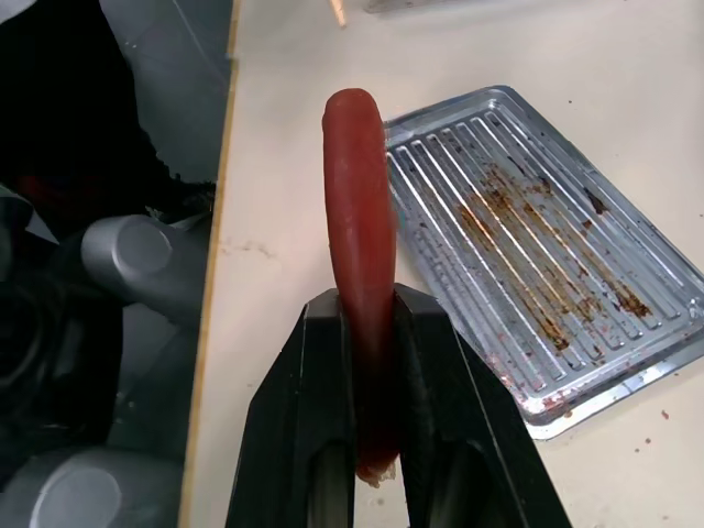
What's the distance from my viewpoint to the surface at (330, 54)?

around 0.383 metres

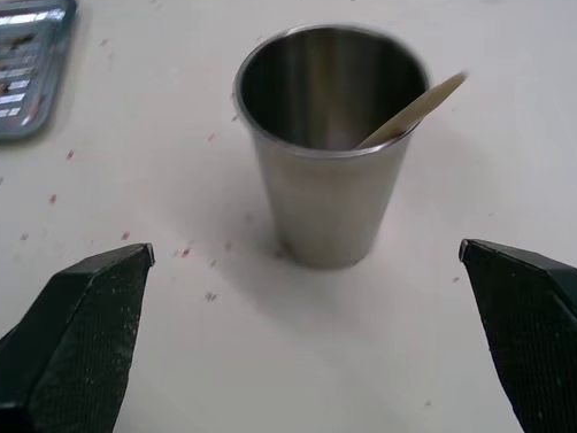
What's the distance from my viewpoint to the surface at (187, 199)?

around 0.249 metres

